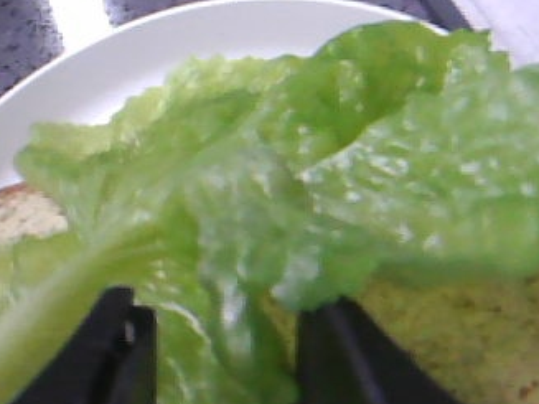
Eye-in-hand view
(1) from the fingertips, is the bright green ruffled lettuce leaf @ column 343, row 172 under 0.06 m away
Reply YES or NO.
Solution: YES
